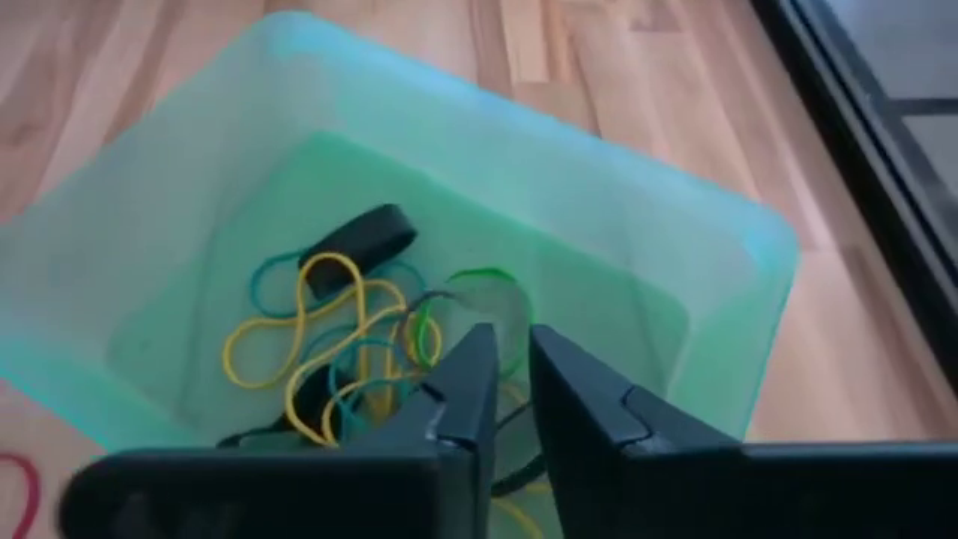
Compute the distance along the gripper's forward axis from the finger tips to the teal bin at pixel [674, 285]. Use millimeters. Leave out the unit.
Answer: 129
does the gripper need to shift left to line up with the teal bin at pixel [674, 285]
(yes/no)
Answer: No
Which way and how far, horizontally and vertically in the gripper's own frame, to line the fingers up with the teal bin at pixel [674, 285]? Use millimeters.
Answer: right by 88 / down by 38
